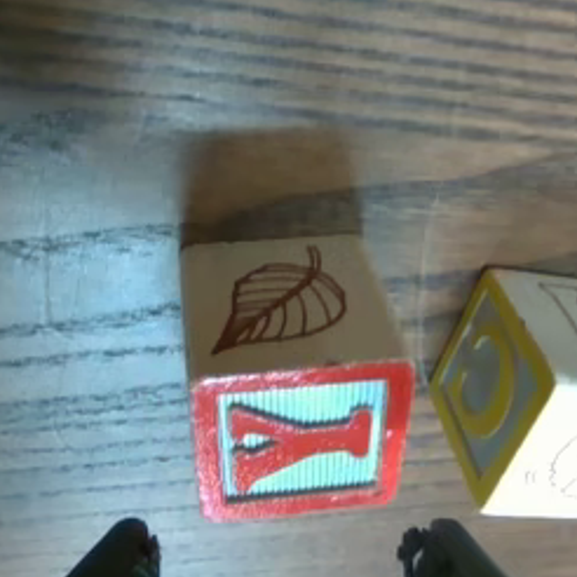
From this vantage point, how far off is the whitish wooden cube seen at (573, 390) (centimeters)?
10.7 centimeters.

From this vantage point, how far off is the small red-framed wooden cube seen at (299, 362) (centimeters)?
9.8 centimeters.

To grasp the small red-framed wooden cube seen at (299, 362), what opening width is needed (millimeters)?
28 millimeters.

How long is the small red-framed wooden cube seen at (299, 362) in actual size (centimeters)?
4.1 centimeters.

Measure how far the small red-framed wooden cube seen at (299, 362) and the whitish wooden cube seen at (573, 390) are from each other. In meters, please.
0.040 meters.

